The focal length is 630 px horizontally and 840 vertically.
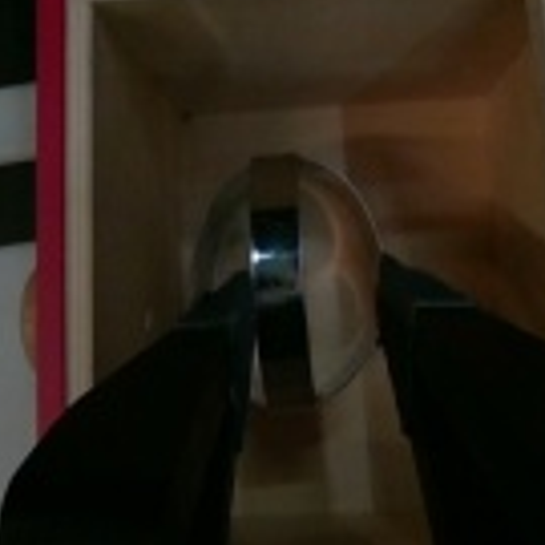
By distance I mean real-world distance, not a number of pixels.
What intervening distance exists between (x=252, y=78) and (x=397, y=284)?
8.2 cm

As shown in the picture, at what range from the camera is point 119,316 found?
0.500 feet

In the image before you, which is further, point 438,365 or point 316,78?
point 316,78

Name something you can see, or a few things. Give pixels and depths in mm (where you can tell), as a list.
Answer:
- cutter (292,256)
- drawer (393,74): 190 mm

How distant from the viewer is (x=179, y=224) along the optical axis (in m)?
0.217

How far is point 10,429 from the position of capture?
8.77 inches

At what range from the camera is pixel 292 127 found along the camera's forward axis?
22.1 cm

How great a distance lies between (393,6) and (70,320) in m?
0.090

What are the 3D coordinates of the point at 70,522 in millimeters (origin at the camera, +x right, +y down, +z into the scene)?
(-23, 21, 72)

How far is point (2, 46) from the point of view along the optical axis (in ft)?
0.759

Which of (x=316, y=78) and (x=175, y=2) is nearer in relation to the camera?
(x=175, y=2)

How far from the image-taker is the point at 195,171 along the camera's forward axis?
221 millimetres

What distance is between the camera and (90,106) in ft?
0.449

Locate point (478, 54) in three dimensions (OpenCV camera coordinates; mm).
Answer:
(58, -46, 176)

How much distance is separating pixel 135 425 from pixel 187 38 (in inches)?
3.70

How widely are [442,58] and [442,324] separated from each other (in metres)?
0.091

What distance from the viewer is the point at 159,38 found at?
0.512 feet

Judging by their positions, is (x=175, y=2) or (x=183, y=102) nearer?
(x=175, y=2)
